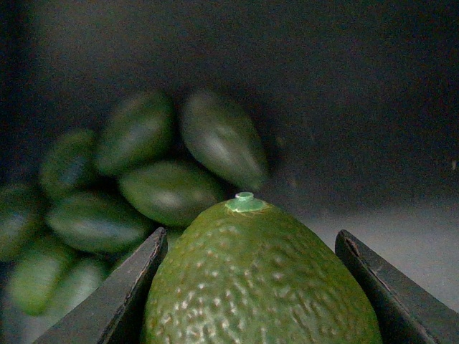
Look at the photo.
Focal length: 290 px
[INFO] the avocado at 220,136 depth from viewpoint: 22 centimeters
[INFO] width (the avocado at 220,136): 5 centimeters
